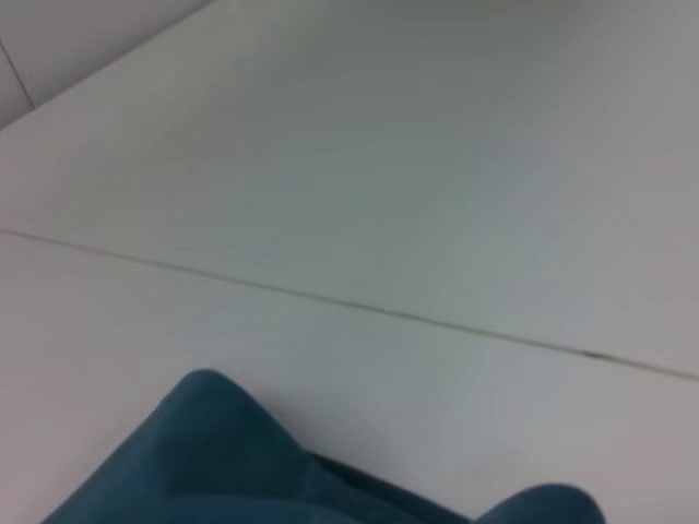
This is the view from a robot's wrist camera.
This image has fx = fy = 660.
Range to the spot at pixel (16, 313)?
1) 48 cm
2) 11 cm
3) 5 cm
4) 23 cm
1
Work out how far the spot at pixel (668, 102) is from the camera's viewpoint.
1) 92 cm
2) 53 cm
2
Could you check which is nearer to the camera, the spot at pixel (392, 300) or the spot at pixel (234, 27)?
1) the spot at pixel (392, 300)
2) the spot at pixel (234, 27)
1
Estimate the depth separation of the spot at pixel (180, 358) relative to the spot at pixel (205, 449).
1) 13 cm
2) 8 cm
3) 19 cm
1
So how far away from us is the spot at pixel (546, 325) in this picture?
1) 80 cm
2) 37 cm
2
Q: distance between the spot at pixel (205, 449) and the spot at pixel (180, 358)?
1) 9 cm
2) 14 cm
2
